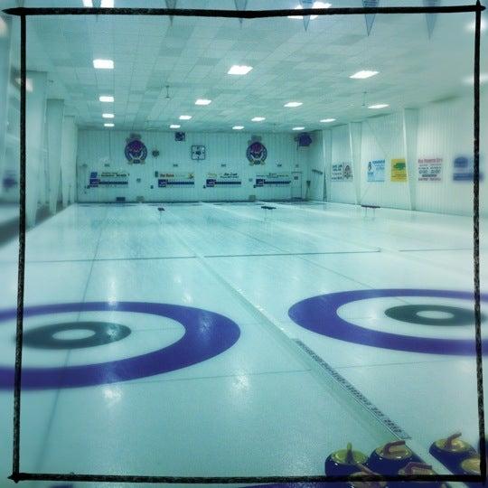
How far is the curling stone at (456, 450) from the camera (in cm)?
233.6
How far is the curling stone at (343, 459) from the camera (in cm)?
222.5
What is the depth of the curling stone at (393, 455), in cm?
227.3
